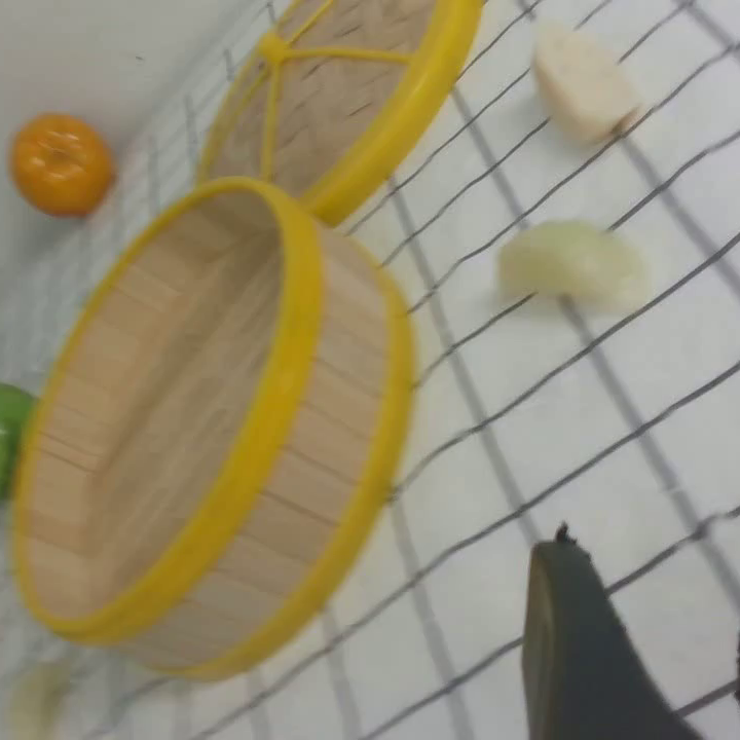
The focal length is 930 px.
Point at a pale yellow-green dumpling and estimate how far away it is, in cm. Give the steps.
Pixel: (564, 258)
Edges: (501, 252), (646, 272)
Apparent size = √((646 - 501)² + (272 - 252)²) = 146 px
Actual size ≈ 5.0 cm
Depth = focal length × actual size / apparent size = 930 × 5.0 / 146 = 31.8 cm
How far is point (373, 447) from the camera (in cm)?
35.9
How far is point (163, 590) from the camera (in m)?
0.345
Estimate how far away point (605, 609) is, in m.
0.095
